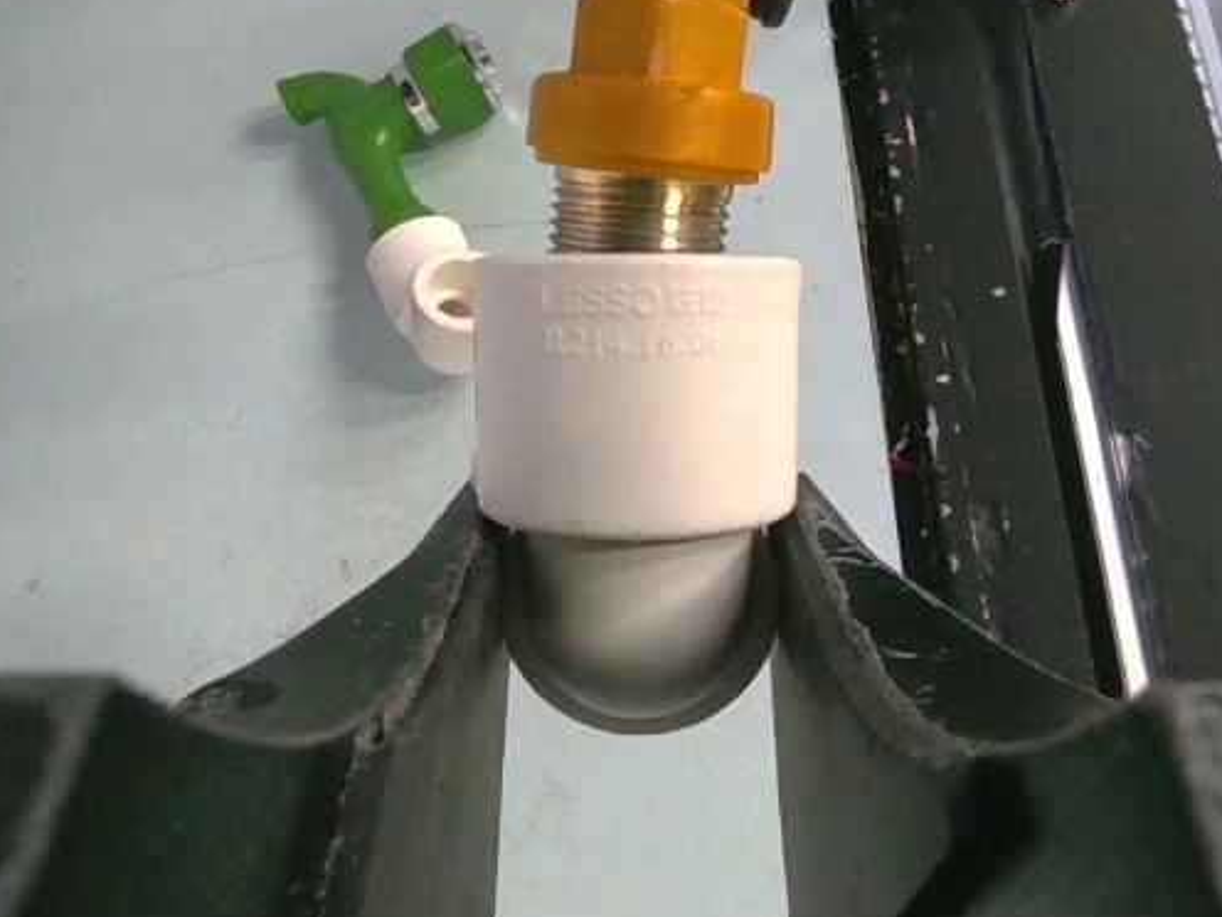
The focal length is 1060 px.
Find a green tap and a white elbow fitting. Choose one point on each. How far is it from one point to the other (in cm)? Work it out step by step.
Green tap: at (432, 102), depth ≈ 40.6 cm
White elbow fitting: at (634, 467), depth ≈ 11.1 cm
Offset in the image plane ≈ 14.1 cm
Depth offset = 40.6 - 11.1 = 29.5 cm
Distance = sqrt(offset in the image plane^2 + depth offset^2) = sqrt(14.1^2 + 29.5^2) = 32.7 cm
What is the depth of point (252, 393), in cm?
40.9
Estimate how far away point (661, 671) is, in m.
0.12
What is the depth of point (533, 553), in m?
0.12
